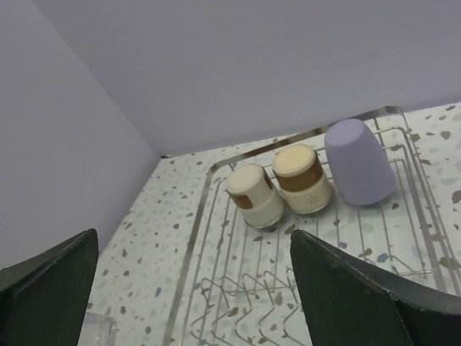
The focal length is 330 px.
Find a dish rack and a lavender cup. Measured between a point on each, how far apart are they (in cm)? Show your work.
Dish rack: pixel (237, 339), depth ~ 47.3 cm
Lavender cup: pixel (363, 176), depth ~ 43.8 cm
Difference across the image ~ 28.1 cm
Depth difference = 47.3 - 43.8 = 3.5 cm
Straight-line distance = sqrt(difference across the image**2 + depth difference**2) = sqrt(28.1**2 + 3.5**2) = 28.3 cm
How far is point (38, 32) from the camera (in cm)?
77.2
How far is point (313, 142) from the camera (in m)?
0.664
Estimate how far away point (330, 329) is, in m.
0.105
